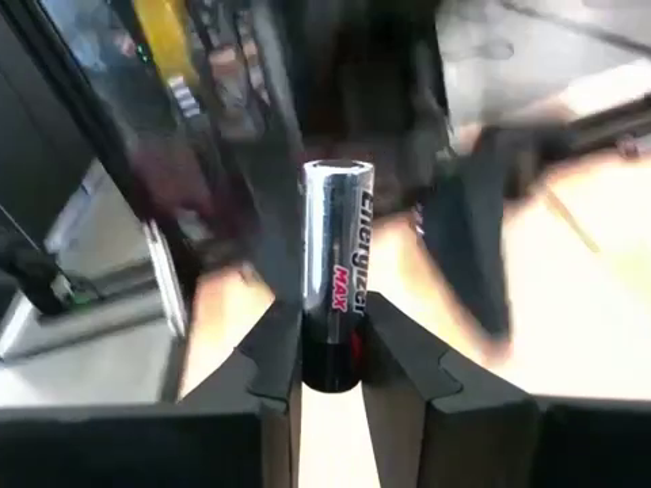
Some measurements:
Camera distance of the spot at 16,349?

Looks like 2099 millimeters.

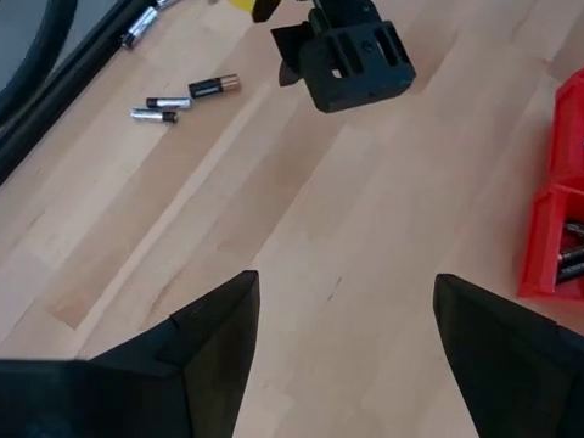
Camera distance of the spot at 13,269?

Looks like 354 millimeters.

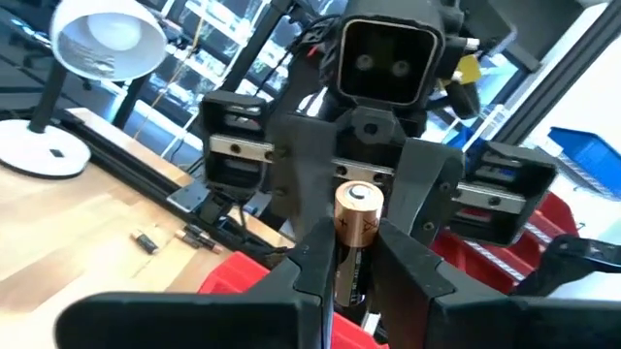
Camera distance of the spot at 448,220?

Looks like 182 millimeters.

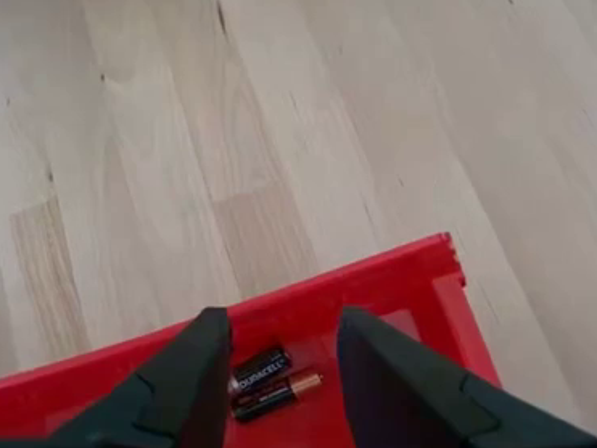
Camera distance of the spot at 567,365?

Looks like 274 millimeters.

